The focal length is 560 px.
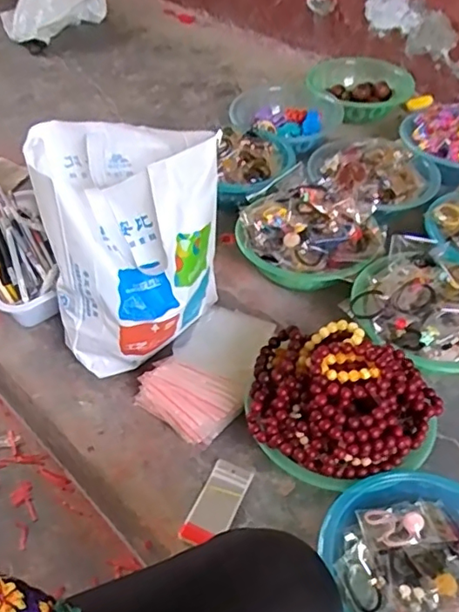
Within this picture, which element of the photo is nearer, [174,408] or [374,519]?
[374,519]

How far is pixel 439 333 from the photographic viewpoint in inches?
32.56

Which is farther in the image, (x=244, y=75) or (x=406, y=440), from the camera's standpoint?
(x=244, y=75)

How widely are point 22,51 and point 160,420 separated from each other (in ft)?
4.637

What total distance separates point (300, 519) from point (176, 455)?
18.6 centimetres

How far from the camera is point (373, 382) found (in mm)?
673

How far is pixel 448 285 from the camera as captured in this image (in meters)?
0.860

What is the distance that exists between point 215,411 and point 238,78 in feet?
3.481

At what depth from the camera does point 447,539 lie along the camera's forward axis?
62.4 centimetres

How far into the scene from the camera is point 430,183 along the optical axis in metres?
1.122

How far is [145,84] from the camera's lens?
1.479m

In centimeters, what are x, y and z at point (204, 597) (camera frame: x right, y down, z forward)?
(-2.0, 22.9, 41.4)

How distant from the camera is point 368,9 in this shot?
145.1 centimetres

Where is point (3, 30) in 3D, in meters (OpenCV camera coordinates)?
(-0.712, -0.850, 1.774)

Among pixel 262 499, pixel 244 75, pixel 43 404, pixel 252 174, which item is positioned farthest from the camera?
pixel 244 75

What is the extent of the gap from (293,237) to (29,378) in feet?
1.577

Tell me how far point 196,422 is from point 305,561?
0.330m

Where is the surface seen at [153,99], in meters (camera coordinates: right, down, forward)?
(-0.206, -0.537, 1.523)

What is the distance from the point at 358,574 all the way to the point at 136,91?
4.224ft

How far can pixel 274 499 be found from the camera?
2.343 ft

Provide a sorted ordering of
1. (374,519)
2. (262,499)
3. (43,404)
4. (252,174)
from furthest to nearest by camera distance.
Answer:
(252,174), (43,404), (262,499), (374,519)

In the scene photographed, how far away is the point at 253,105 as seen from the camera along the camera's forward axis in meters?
1.330

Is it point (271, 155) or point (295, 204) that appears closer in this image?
point (295, 204)
